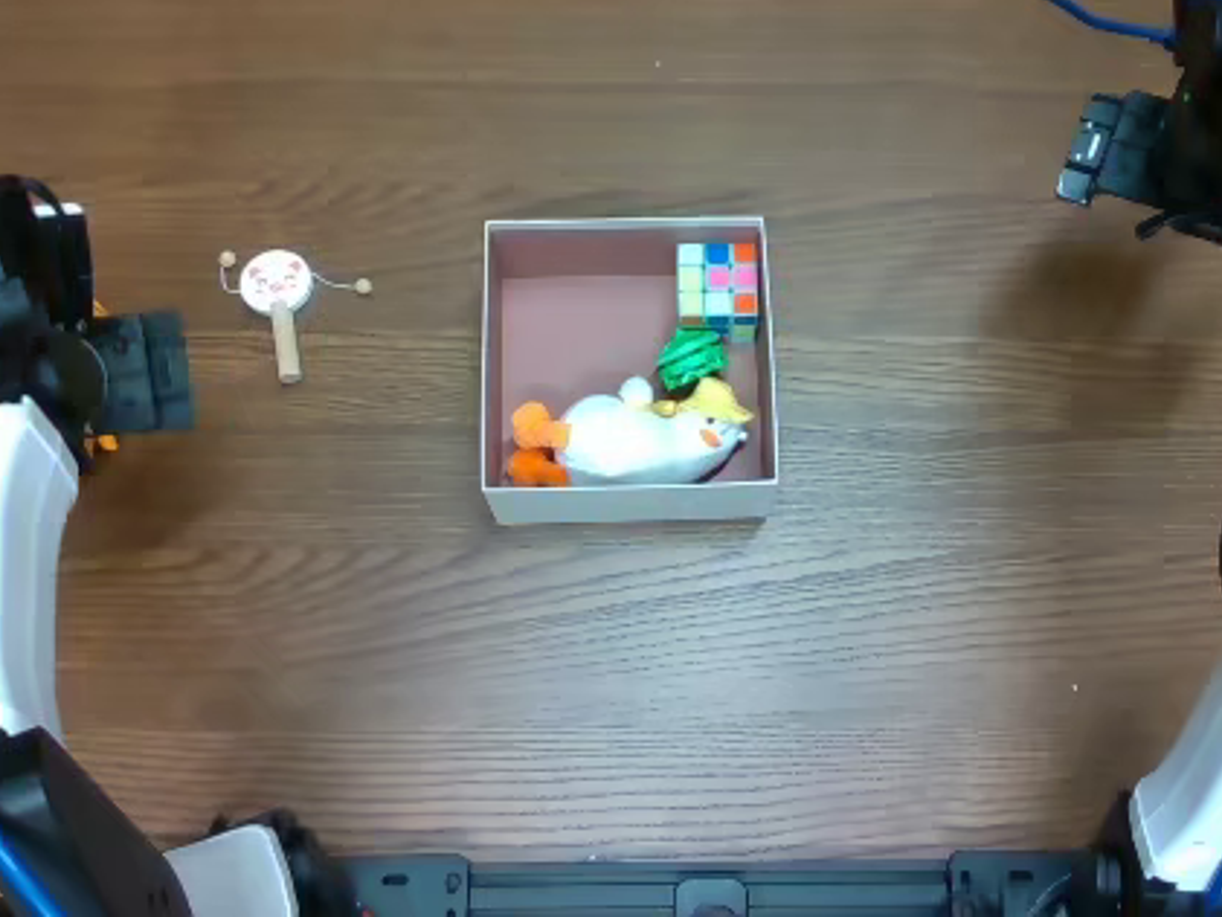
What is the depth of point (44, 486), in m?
0.532
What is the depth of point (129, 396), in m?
0.740
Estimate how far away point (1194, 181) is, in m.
0.741
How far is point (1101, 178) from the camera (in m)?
0.789
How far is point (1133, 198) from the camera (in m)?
0.784
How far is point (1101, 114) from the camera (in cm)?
81.8
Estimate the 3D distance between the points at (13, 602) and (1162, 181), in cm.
62.4
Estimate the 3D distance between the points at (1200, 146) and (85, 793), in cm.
59.9
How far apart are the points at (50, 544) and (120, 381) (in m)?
0.231
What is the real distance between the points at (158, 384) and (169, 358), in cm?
1.6
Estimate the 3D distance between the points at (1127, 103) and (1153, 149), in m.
0.047
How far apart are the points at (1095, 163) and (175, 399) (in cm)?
56.6
